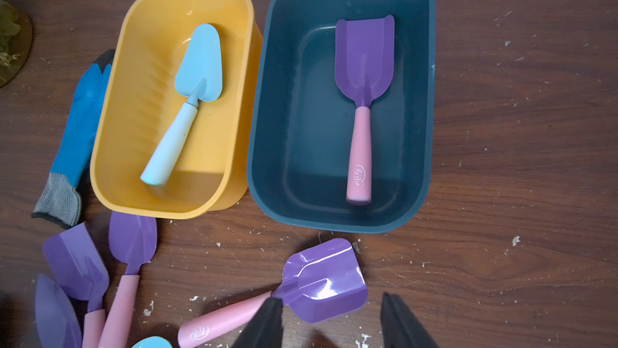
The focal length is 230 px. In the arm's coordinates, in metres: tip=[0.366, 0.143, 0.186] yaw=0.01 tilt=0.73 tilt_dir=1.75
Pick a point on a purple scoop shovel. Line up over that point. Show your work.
Purple scoop shovel: pixel (323, 281)
Going straight down, the gripper lands at: (344, 270)
Gap right in the image ≈ -0.022 m
Gap up in the image ≈ -0.011 m
Image right, in the arm's axes = (cos(yaw), sin(yaw)) = (cos(0.01), sin(0.01)) = (1.000, 0.010)
Image up, in the arm's axes = (-sin(yaw), cos(yaw)) = (-0.010, 1.000)
Move = gap right · image right + gap up · image up = -0.022 · (1.000, 0.010) + (-0.011) · (-0.010, 1.000) = (-0.022, -0.011) m
New position = tip + move = (0.366, 0.143) + (-0.022, -0.011) = (0.344, 0.132) m
Length of the move = √((-0.022)² + (-0.011)²) = 0.025 m
Already lined up (within 0.02 m)? 0.025 ≥ 0.02, so no
